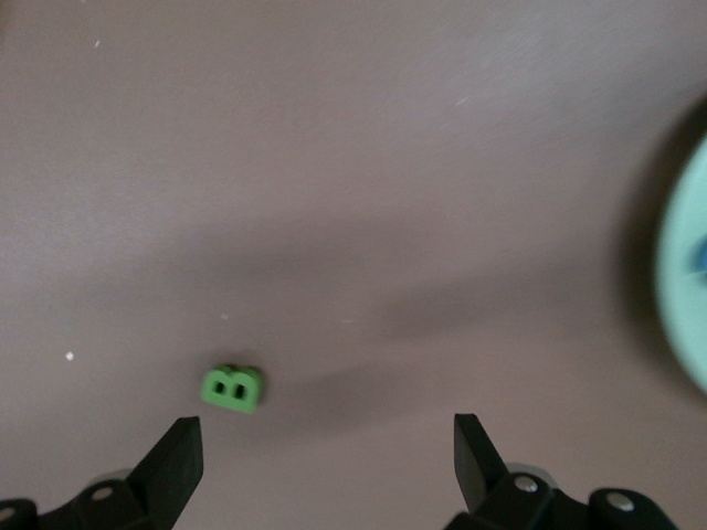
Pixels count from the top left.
[request] Please report the distance between the lens and the point at (650,483).
[reply] 249 mm
[request] What's the z-distance of the point at (692,141) from the camera?
[reply] 207 mm
[request] Estimate how far from the lens the point at (248,181) is.
[reply] 225 mm
[request] From where this photo was taken, how far away is the point at (263,65)?
[reply] 213 mm
[request] how far away is the point at (276,221) from the camera in this shot
[reply] 229 mm
[request] Tell me how far into the scene the point at (176,82) sits, measured from the camera.
[reply] 217 mm
[request] What distance separates the point at (50,88) from the camera?
[reply] 221 mm
[request] how far is the point at (263,65) from the point at (50,88) in real life
[reply] 114 mm
